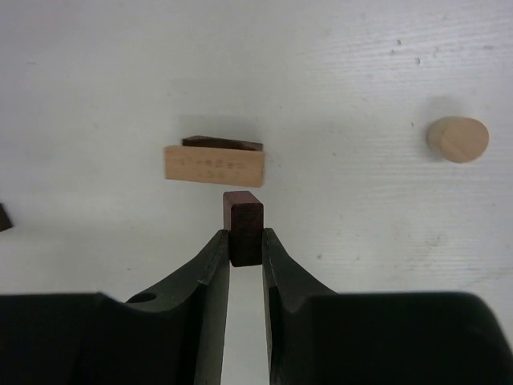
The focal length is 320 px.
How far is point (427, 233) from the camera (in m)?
0.253
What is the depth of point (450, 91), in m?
0.223
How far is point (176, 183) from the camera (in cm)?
29.0
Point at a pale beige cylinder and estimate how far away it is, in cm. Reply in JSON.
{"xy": [460, 138], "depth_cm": 20.3}
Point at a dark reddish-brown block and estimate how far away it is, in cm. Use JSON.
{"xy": [243, 208], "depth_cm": 14.0}
